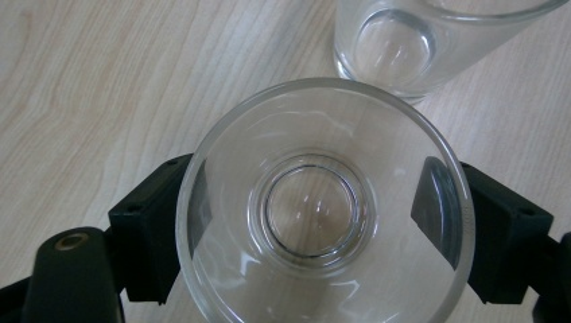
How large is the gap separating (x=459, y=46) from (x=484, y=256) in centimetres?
11.7

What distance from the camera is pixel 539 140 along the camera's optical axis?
0.153 m

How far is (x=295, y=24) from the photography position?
17.0cm

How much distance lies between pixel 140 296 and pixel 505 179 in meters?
0.173

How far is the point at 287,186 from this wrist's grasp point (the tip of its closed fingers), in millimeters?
35

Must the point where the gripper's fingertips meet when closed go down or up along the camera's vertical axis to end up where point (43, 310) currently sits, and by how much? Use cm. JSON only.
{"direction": "down", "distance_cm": 1.8}

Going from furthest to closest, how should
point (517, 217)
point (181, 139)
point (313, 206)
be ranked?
1. point (181, 139)
2. point (313, 206)
3. point (517, 217)

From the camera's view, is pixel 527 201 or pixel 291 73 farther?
pixel 291 73

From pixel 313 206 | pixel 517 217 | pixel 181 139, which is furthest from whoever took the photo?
pixel 181 139

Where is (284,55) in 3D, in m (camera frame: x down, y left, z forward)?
(-0.061, 0.000, 0.168)

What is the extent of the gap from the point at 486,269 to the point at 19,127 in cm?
23.6

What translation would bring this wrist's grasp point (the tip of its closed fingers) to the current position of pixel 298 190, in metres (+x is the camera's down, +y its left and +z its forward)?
(0.008, 0.004, 0.033)

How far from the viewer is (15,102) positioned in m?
0.174

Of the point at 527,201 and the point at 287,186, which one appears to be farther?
the point at 287,186

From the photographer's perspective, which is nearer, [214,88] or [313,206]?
[313,206]

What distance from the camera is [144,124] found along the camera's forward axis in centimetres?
16.8

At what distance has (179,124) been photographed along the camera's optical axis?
0.166 meters

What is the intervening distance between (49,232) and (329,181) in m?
0.158

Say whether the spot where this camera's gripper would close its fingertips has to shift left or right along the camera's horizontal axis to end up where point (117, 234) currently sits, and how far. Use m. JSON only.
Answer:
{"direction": "left", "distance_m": 0.049}

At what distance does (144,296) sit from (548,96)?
8.16 inches

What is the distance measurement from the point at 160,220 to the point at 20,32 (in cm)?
19.6

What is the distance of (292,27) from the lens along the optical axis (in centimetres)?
17.0

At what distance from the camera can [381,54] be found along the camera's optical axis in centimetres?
16.1

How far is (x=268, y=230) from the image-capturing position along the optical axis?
140 millimetres

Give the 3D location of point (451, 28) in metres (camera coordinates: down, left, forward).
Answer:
(-0.065, -0.083, 0.143)

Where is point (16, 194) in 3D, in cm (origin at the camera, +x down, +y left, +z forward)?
(1.9, 15.4, 16.6)

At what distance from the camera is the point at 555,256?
0.209 feet
